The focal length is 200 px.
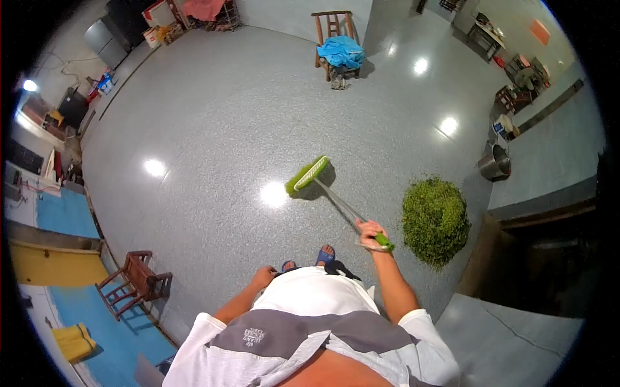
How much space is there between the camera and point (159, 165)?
1634 mm

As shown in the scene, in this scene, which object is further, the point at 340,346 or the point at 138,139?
the point at 138,139

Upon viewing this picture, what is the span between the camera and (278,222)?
1.467m

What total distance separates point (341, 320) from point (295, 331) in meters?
0.072

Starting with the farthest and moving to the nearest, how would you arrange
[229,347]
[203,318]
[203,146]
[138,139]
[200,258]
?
[138,139] → [203,146] → [200,258] → [203,318] → [229,347]

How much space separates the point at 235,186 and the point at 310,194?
613 mm

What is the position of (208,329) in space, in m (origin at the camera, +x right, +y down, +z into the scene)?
(-0.182, 0.244, 0.265)

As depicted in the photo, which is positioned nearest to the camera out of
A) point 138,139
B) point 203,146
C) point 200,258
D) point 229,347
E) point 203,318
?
point 229,347

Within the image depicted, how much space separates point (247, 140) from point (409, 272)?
1.801 metres

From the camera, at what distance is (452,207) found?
121.4 centimetres

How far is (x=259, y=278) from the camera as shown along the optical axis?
2.044 feet

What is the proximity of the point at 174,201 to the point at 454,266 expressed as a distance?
2.629 metres

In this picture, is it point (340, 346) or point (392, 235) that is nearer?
point (340, 346)

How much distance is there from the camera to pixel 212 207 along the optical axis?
1503mm

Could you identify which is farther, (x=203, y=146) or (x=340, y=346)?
(x=203, y=146)

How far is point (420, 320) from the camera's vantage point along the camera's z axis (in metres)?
0.291

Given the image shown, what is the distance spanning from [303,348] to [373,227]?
45.6 cm

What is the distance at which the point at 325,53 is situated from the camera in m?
1.448

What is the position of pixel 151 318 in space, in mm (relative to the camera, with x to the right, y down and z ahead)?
(-1392, 1095, 1076)

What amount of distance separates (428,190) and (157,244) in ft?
8.196

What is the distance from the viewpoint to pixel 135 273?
100.2cm

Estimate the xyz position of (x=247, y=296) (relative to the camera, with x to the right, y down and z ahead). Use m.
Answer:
(-0.171, 0.287, 0.490)

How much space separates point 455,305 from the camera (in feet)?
3.873
